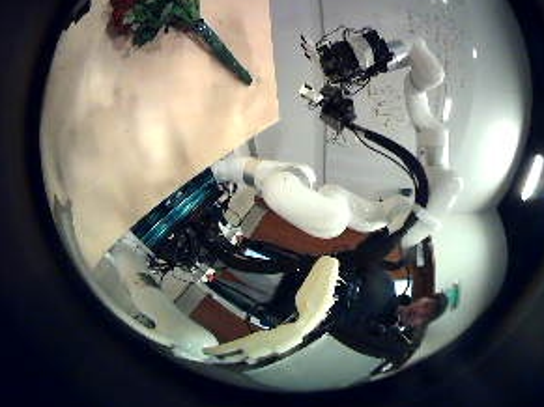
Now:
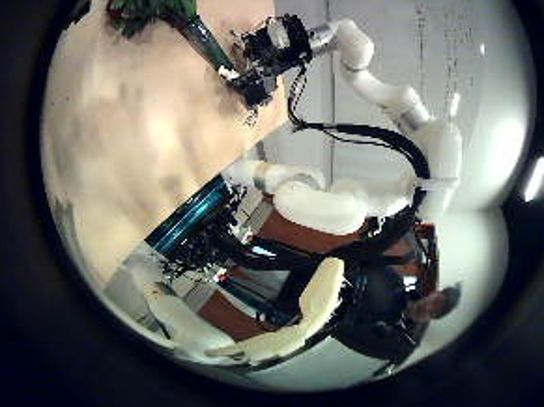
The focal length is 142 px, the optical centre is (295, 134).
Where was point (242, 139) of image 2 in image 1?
[233, 135]
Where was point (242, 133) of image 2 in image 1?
[233, 129]
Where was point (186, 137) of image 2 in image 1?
[177, 128]
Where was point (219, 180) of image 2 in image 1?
[208, 174]
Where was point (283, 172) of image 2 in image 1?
[274, 165]
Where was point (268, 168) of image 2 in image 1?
[259, 163]
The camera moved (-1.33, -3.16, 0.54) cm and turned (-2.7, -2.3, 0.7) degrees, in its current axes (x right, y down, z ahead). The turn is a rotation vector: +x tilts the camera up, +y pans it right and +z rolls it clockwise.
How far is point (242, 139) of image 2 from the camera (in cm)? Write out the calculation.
In image 1: (233, 135)
Lens distortion: small
With the camera's turn undone = (233, 135) rotated by (2.7, 2.3, -0.7) degrees = (240, 129)
Shift in y = 129 - 139 = -10 px
Pixels from centre = 129 - 134 = -5 px
Depth = (focal length * move down - pixels from centre * move ahead) / shift = (142 * (-3.16) - (-5) * 0.54) / (-10) = (-448.72 - (-2.7)) / (-10) = -446.02 / (-10) = 44.6 cm
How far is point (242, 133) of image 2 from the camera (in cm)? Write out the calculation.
In image 1: (233, 129)
Lens distortion: small
With the camera's turn undone = (233, 129) rotated by (2.7, 2.3, -0.7) degrees = (239, 123)
Shift in y = 123 - 133 = -10 px
Pixels from centre = 123 - 134 = -11 px
Depth = (focal length * move down - pixels from centre * move ahead) / shift = (142 * (-3.16) - (-11) * 0.54) / (-10) = (-448.72 - (-5.94)) / (-10) = -442.78 / (-10) = 44.3 cm
